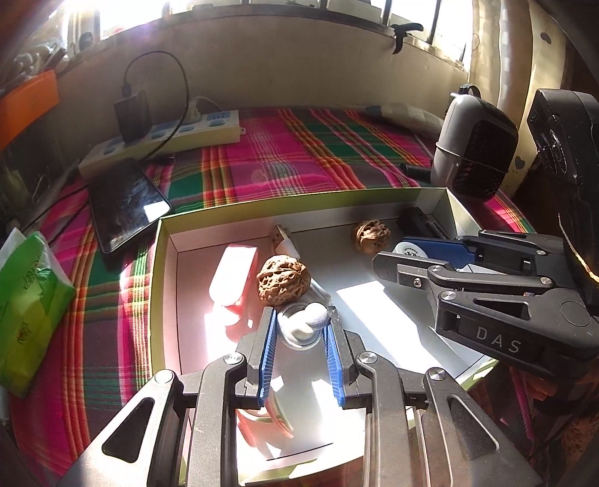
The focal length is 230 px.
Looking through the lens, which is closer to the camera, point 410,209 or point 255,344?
point 255,344

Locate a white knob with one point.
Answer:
[309,320]

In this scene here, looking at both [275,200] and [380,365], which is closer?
[380,365]

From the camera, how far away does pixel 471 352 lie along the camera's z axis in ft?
0.403

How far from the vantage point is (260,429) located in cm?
9.3

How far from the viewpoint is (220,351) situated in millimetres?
116

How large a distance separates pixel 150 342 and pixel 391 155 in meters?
0.342

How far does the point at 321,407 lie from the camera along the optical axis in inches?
4.08

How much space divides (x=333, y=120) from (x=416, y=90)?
0.272 m

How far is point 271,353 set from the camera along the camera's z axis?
9.6cm

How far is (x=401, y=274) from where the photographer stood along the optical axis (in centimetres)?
12.4

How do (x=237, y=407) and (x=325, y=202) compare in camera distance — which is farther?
(x=325, y=202)

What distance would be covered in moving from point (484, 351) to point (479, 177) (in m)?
0.233

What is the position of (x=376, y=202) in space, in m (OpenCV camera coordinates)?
(0.062, -0.042, 0.174)

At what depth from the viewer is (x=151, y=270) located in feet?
0.338

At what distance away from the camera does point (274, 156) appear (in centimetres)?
25.1

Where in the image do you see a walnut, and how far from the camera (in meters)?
(283, 280), 0.116 meters

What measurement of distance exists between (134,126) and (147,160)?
58 millimetres

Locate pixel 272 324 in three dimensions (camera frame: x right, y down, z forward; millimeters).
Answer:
(-12, 33, 104)
